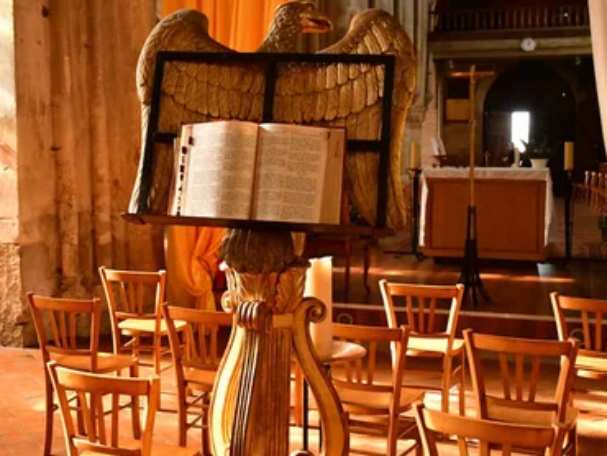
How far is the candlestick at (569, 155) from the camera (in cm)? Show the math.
Edges: (568, 141), (568, 171)
Physical size ≈ 24.8 cm
Apparent size = 171 - 141 = 30 px
Focal length ≈ 920 px
Distance = focal length × physical size / apparent size = 920 × 24.8 / 30 = 760.5 cm
